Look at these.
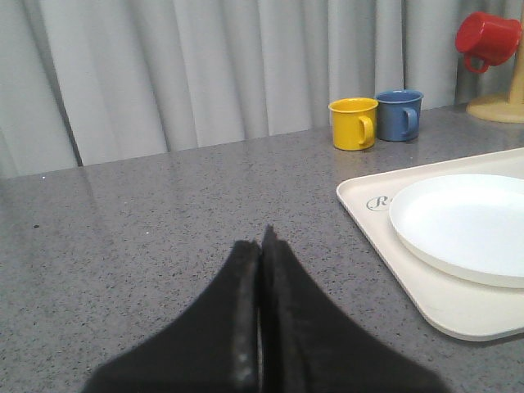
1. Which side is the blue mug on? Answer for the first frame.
right
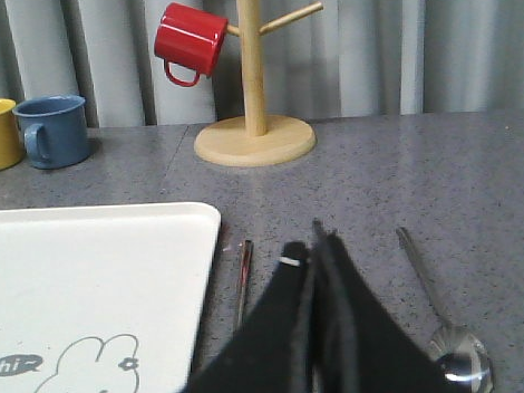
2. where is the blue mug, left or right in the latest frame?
left
